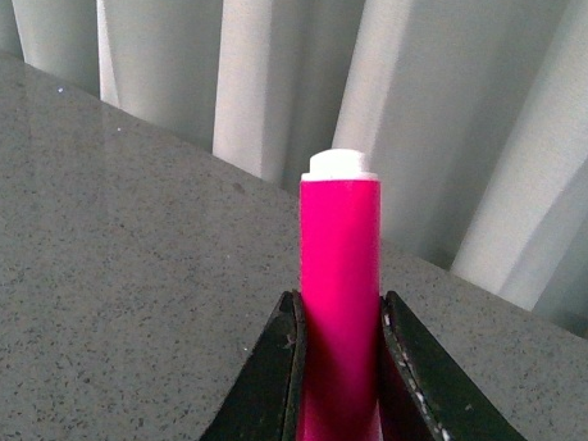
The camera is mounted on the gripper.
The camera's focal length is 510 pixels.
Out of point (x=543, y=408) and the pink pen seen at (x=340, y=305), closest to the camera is the pink pen seen at (x=340, y=305).
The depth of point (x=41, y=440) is 25.1 cm.
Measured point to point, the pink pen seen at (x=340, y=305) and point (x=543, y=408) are 28.6 cm apart.
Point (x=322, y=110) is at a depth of 44.2 cm.
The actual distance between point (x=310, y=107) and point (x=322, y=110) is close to 1.1 cm.
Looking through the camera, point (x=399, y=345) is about 8.1 cm away.
